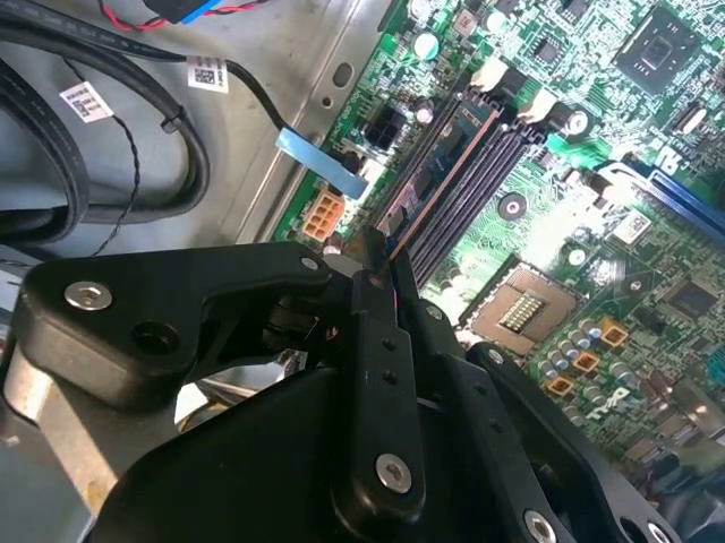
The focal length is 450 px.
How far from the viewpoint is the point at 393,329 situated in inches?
3.97

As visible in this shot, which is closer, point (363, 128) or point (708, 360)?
point (363, 128)

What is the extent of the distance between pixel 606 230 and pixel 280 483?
0.180 m

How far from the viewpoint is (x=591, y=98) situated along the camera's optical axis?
165mm

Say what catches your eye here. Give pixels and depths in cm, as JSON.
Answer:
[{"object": "ram", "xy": [441, 170], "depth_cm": 17.1}]

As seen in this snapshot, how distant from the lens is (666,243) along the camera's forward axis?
196mm

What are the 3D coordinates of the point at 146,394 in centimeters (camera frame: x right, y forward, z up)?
(-3.1, 6.5, -1.8)

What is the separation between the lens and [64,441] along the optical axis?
0.211 feet

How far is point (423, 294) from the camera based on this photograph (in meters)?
0.206

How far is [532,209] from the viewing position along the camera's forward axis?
0.186 m

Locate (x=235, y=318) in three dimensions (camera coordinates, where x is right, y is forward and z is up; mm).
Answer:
(-27, 94, -10)

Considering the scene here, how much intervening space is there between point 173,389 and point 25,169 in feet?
0.552

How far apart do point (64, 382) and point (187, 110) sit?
5.45 inches

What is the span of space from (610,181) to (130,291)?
0.567 feet

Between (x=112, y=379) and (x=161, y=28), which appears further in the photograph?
(x=161, y=28)

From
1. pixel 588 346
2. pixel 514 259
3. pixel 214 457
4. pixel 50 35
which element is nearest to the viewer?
pixel 214 457

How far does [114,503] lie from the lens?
51 mm

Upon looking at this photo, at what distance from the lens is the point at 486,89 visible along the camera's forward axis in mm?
148
